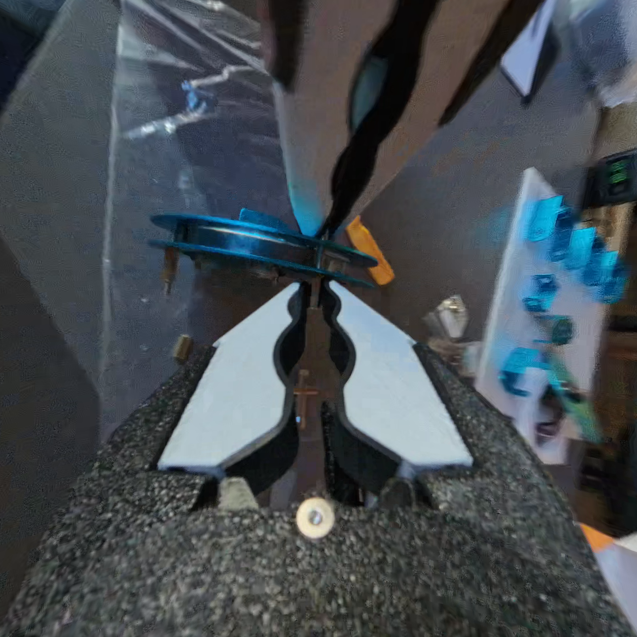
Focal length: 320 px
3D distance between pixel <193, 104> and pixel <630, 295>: 3512 millimetres
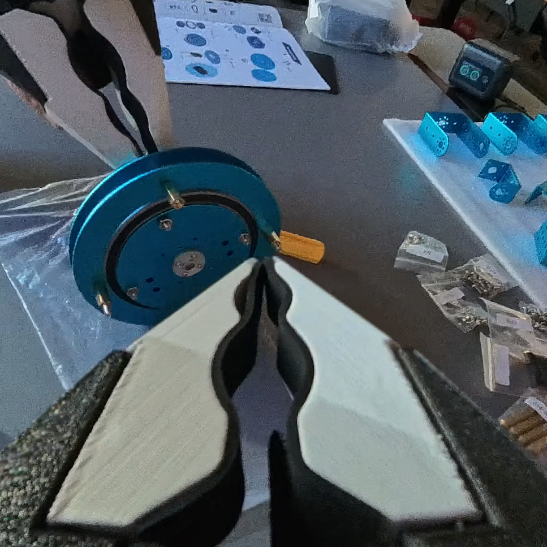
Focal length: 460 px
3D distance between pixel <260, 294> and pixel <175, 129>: 392 millimetres
